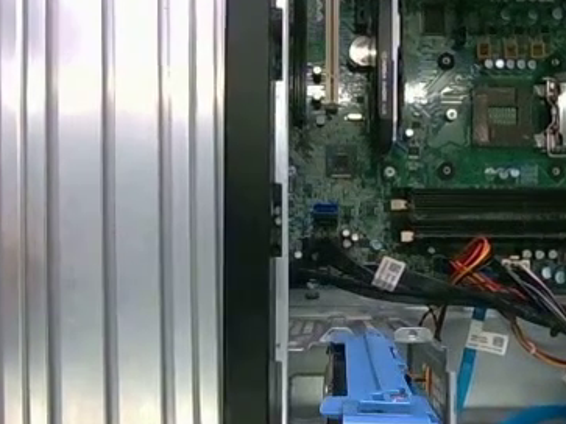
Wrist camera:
which one is more distant the surface at (264, 416) or the surface at (382, 147)
=> The surface at (382, 147) is further.
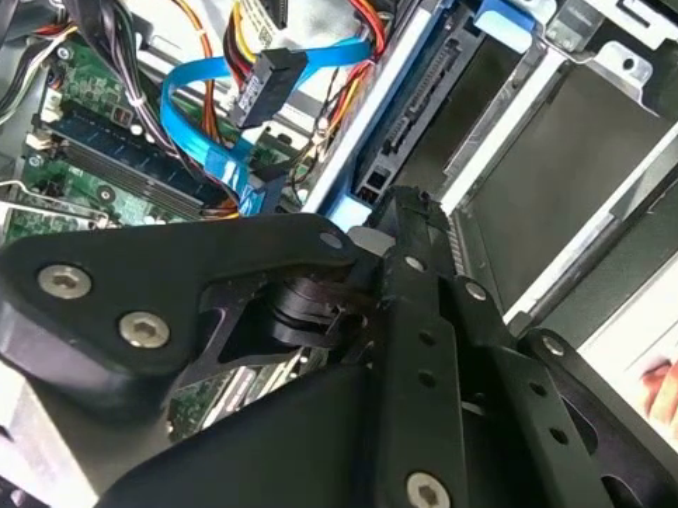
which one is more distant the surface at (28, 195) or the surface at (336, 284)
=> The surface at (28, 195) is further.
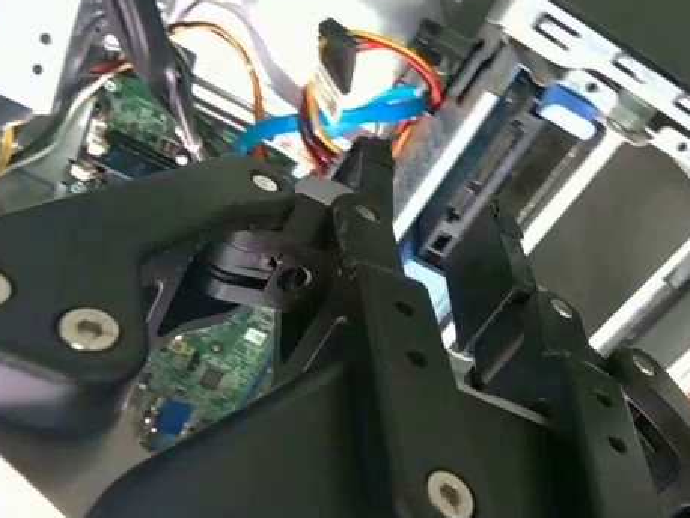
which one is more distant the surface at (393, 146) or the surface at (113, 335)
=> The surface at (393, 146) is further.
